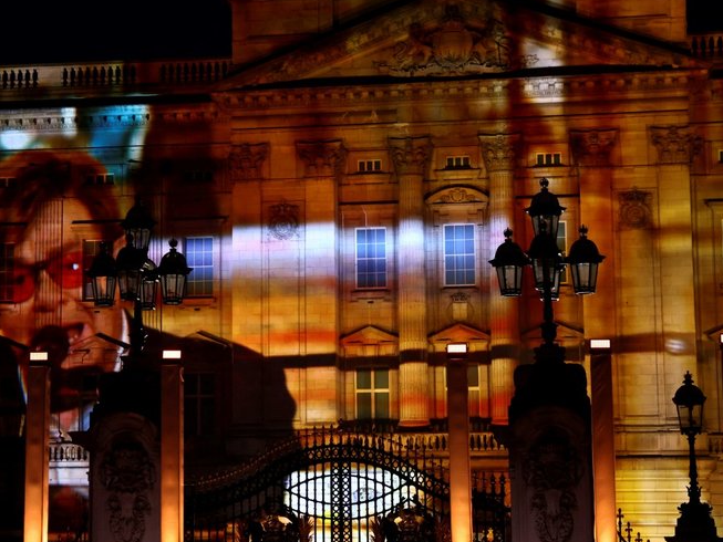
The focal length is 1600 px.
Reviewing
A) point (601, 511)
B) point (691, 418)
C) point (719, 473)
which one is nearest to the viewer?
point (601, 511)

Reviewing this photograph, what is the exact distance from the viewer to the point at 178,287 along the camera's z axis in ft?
90.5

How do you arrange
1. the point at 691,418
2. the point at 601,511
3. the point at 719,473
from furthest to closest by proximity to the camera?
1. the point at 719,473
2. the point at 691,418
3. the point at 601,511

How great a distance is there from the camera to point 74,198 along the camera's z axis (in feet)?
150

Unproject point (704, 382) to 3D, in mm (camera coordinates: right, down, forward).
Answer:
(9172, 2975, 42983)

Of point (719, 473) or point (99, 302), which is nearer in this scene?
point (99, 302)

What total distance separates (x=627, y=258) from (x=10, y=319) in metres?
17.4

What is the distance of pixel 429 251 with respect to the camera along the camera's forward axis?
43.5 meters

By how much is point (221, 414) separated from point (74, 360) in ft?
14.7

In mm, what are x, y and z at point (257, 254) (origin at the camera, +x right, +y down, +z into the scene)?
(-2843, -439, 43708)

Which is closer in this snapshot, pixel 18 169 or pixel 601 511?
pixel 601 511

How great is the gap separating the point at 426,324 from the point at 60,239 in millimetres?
10927

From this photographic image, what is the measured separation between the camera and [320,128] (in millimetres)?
44162

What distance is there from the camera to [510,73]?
43475mm

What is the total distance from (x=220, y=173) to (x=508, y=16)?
9.19 m

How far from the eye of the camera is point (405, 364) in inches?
1682

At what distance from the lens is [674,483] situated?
4112cm

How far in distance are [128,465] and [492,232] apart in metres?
18.8

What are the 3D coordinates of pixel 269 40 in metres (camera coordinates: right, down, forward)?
(-2.55, -6.40, 44.44)

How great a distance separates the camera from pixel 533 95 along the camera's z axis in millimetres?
43606

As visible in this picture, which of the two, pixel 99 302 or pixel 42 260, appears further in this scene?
pixel 42 260

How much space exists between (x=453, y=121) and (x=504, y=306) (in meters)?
5.37

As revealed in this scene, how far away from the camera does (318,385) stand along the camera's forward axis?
42951 mm
